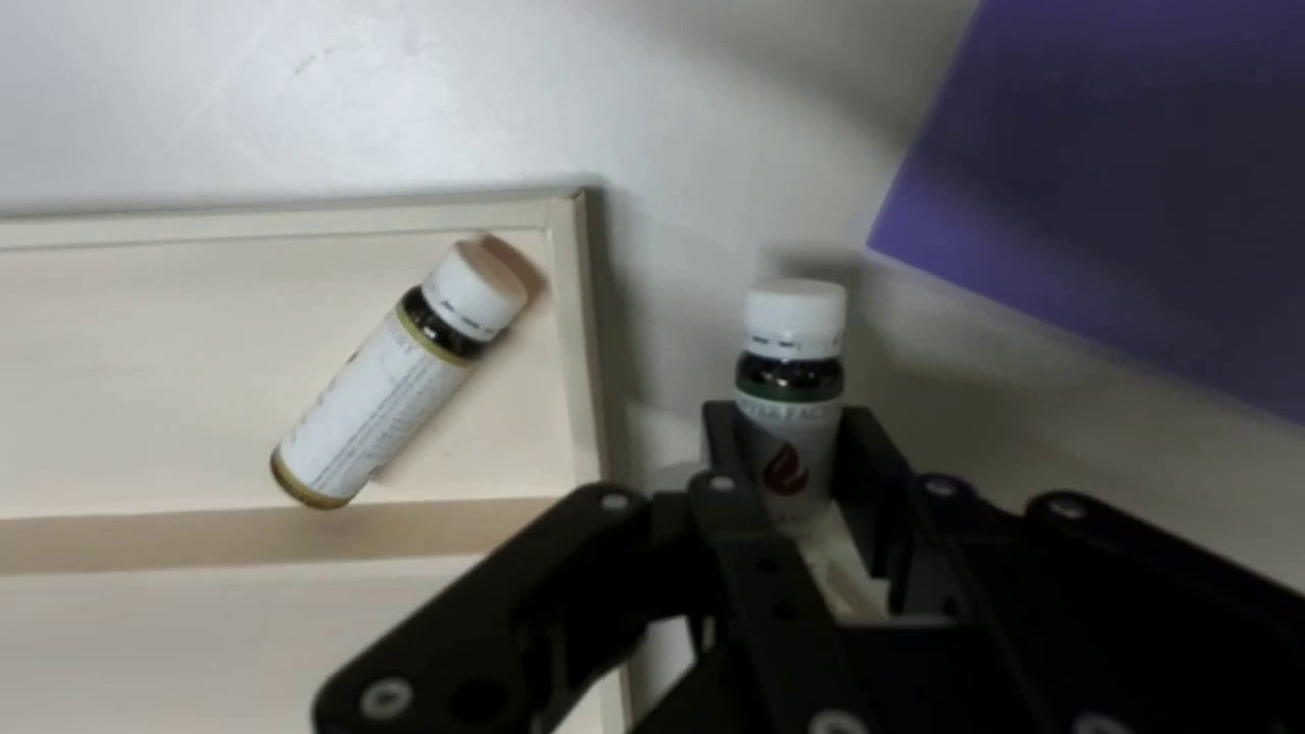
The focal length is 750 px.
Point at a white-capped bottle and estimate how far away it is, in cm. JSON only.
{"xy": [377, 409], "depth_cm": 17.9}
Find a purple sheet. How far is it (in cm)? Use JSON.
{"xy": [1101, 185], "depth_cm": 18.2}
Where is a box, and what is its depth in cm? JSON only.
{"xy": [585, 337], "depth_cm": 17.5}
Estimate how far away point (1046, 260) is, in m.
0.19
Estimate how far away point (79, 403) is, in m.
0.20
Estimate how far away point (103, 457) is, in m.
0.21
